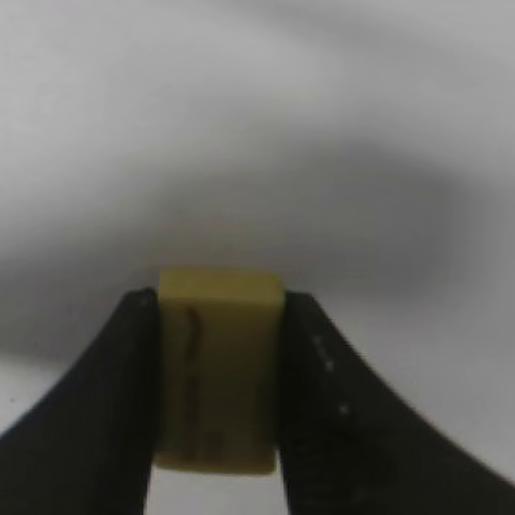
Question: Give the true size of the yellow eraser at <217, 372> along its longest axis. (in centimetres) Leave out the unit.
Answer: 3.3

